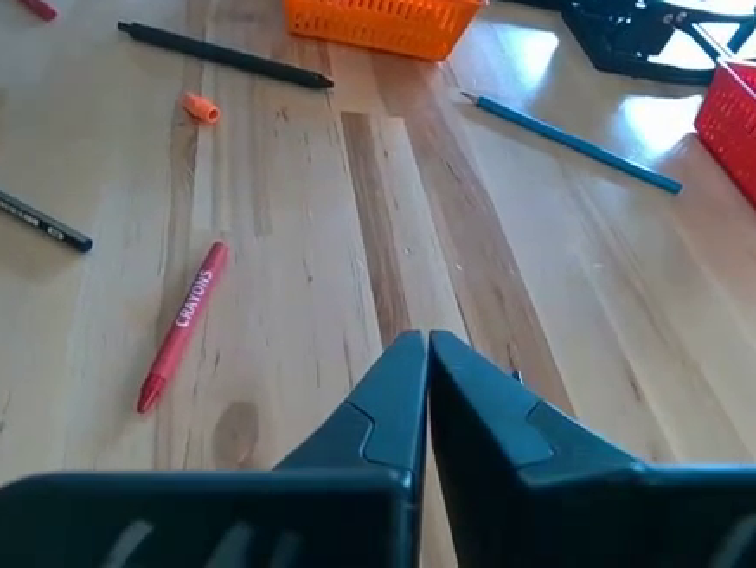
- Tallying items from right to left across the image, does the red crayon at column 182, row 326 get tallied before the blue stick at column 576, row 142?
Options: no | yes
- no
- If you pull the red crayon at column 182, row 326 toward the centre of the photo, on which side of it are you, right or left?
Options: left | right
- right
- If a laser pointer's dot moved from the blue stick at column 576, row 142 to the black pen at column 224, row 52 on a screen displaying this picture, would it travel left or right?
Options: right | left
- left
- If the black pen at column 224, row 52 swapped spots with whatever lies at the centre of the frame, would the centre item head right or left?
Options: left | right
- left
- In a top-to-bottom list of what's in the photo, would the red crayon at column 182, row 326 be placed ahead of the blue stick at column 576, row 142?
Options: yes | no
- no
